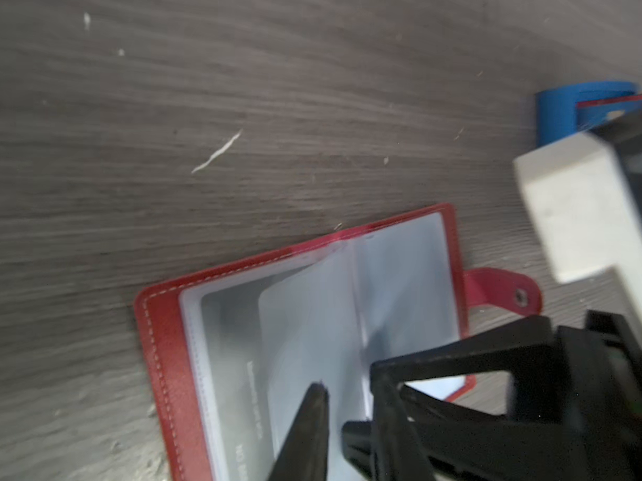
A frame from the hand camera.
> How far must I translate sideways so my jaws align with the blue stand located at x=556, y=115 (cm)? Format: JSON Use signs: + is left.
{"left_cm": -14.8}
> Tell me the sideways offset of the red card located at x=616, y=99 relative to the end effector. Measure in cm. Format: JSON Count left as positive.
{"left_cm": -18.1}
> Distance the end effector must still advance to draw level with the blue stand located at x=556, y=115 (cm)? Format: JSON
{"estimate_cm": 17.9}
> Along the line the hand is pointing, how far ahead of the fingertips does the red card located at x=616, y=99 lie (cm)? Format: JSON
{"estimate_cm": 17.4}
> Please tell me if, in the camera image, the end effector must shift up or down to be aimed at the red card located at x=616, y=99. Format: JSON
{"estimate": "up"}
